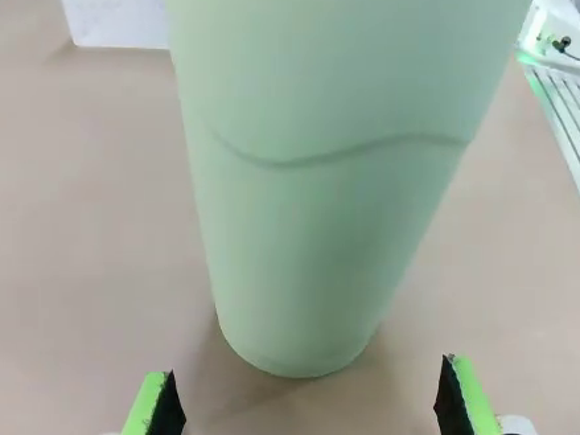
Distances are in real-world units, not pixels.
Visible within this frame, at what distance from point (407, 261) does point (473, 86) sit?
0.208ft

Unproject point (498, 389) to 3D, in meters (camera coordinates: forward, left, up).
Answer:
(0.175, -0.086, -0.069)

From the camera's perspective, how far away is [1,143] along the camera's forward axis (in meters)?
0.26

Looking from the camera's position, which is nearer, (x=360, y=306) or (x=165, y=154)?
(x=360, y=306)

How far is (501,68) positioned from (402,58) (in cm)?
2.9

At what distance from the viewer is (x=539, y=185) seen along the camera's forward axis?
0.883 feet

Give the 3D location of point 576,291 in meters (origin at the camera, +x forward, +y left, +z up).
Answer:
(0.214, -0.147, -0.037)

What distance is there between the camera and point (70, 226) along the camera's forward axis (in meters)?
0.22

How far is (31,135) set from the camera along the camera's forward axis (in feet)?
0.87

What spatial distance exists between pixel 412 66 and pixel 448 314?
5.81 inches

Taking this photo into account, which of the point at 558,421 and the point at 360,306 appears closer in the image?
the point at 360,306

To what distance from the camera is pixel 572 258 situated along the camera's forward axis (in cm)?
22.9

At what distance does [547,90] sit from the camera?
0.68 metres

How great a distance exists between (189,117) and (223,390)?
106mm

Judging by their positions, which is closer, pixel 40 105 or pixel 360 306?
pixel 360 306

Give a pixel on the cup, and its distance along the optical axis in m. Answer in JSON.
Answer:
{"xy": [350, 131], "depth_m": 0.088}

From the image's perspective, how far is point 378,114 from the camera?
0.280ft

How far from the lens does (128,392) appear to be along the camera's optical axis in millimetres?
163
